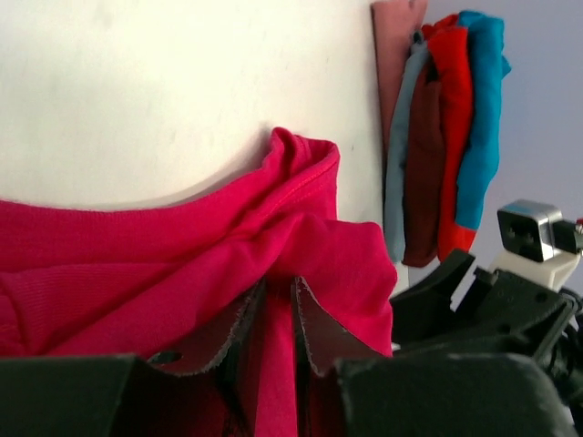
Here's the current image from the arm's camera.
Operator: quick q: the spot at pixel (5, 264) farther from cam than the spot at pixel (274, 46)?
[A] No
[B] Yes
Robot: [A]
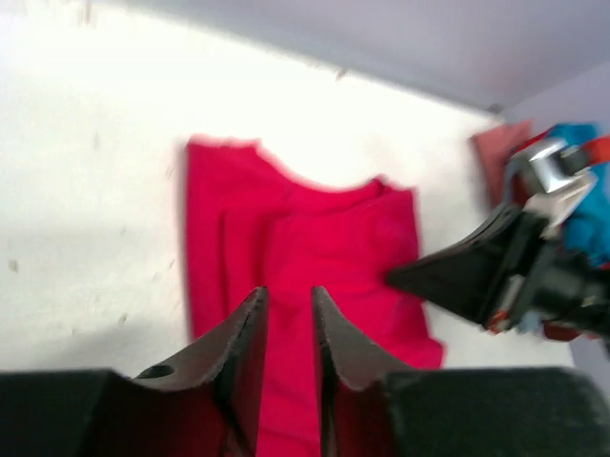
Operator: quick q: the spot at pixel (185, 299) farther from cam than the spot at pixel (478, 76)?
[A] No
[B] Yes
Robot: [A]
